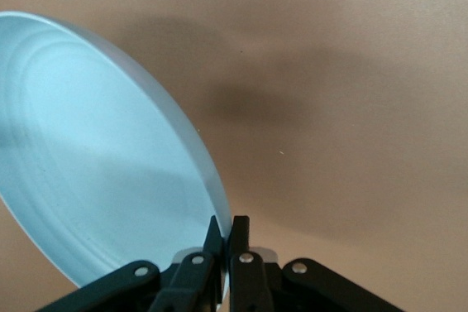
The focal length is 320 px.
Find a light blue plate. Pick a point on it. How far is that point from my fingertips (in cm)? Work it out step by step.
Where the fingertips would meet: at (230, 231), depth: about 16.4 cm
Light blue plate: at (97, 163), depth: about 18.9 cm
Forward = object depth - fingertip depth = 18.9 - 16.4 = 2.5 cm
Right of the fingertips: about -8.1 cm
Down from the fingertips: about -3.1 cm
Total distance = sqrt(forward^2 + right^2 + down^2) = sqrt(2.5^2 + (-8.1)^2 + (-3.1)^2) = 9.0 cm
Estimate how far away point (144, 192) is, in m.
0.184
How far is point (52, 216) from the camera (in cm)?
21.3
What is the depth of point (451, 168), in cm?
29.2
